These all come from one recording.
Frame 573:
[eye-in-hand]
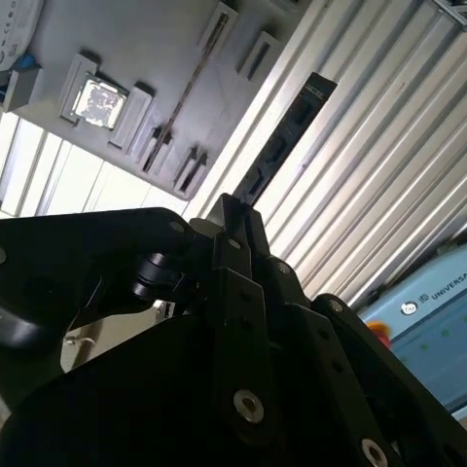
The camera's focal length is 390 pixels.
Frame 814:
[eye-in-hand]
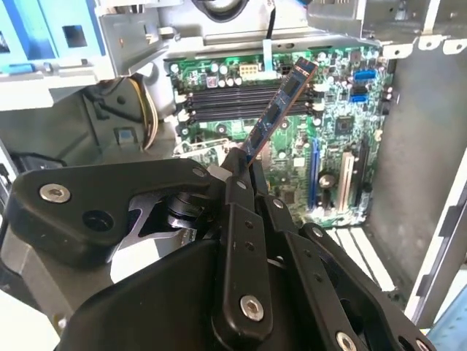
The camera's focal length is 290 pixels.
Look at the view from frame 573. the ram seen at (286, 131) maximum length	54mm
